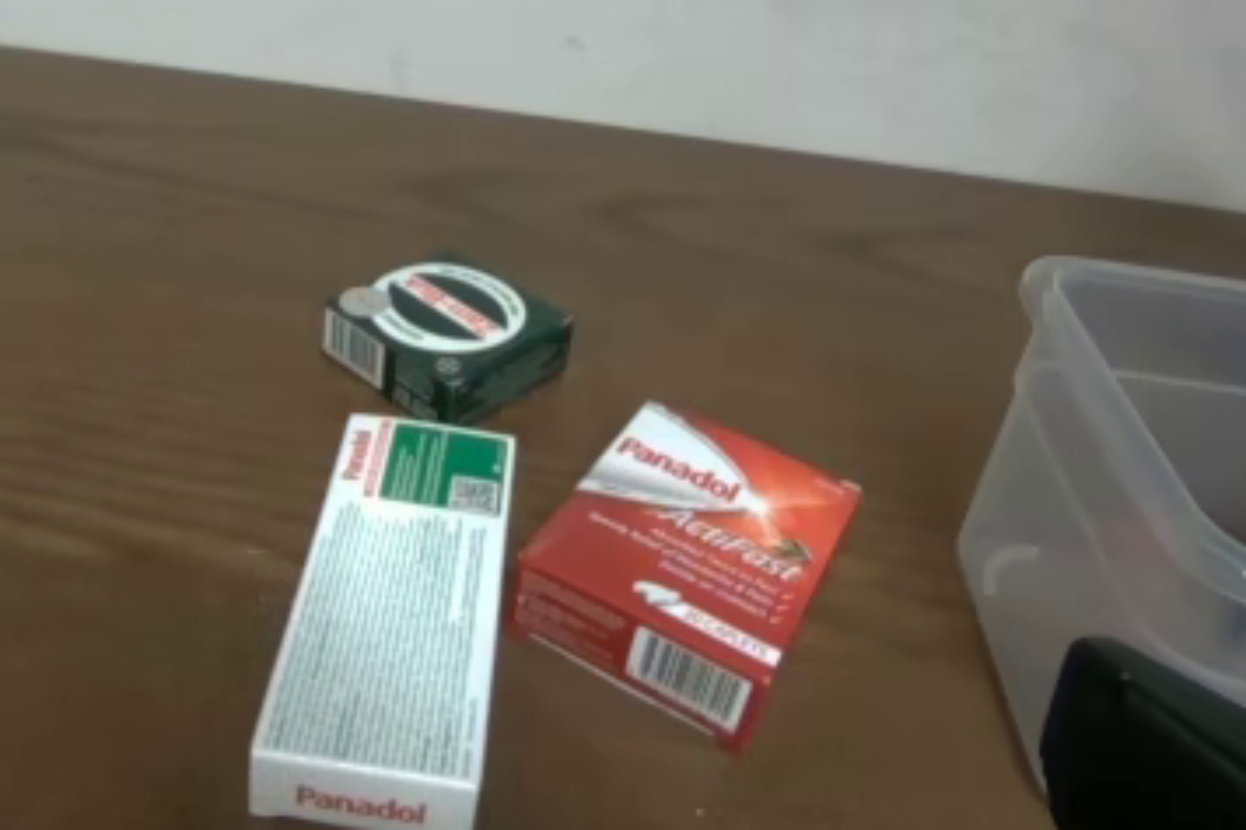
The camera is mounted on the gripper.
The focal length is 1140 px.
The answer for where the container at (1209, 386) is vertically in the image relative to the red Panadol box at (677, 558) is up.
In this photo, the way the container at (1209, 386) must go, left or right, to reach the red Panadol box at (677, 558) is left.
